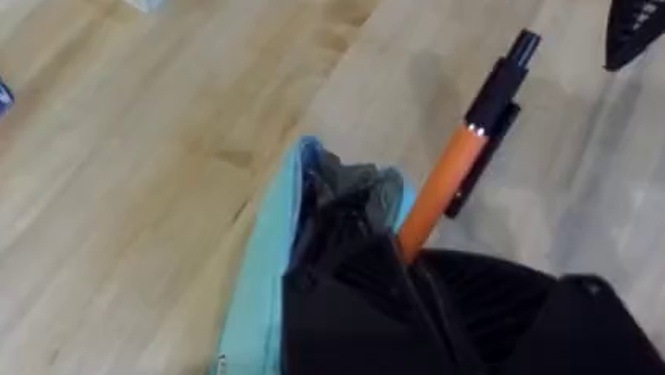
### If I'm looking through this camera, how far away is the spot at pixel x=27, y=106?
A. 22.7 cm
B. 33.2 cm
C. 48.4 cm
C

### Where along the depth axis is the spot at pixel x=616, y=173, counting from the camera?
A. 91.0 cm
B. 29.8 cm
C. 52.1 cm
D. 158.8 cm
C

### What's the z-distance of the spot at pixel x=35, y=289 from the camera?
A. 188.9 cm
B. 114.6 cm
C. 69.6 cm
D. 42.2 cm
D

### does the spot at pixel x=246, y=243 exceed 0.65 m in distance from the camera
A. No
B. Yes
A

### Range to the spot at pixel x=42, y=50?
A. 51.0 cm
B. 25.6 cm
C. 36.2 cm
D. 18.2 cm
A

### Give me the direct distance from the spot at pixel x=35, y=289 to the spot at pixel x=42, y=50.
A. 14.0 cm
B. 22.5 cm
B

